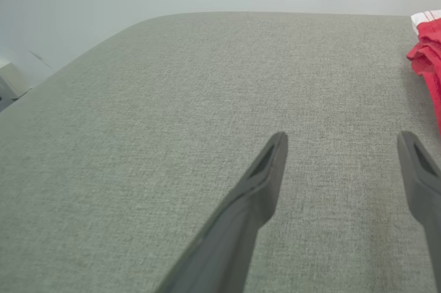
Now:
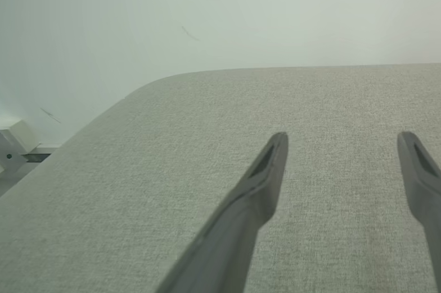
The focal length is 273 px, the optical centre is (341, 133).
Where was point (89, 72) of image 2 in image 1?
[79, 13]
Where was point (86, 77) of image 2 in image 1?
[75, 19]
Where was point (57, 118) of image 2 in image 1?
[46, 62]
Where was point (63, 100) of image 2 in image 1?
[52, 43]
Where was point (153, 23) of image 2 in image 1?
out of view
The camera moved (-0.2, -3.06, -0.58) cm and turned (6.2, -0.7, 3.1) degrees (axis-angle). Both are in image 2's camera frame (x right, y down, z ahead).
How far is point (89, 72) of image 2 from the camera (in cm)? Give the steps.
In image 1: (79, 13)
Lens distortion: too large to triangulate
Depth ≈ 61.7 cm
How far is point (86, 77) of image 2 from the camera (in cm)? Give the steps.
In image 1: (75, 19)
Lens distortion: too large to triangulate
Depth ≈ 62.4 cm
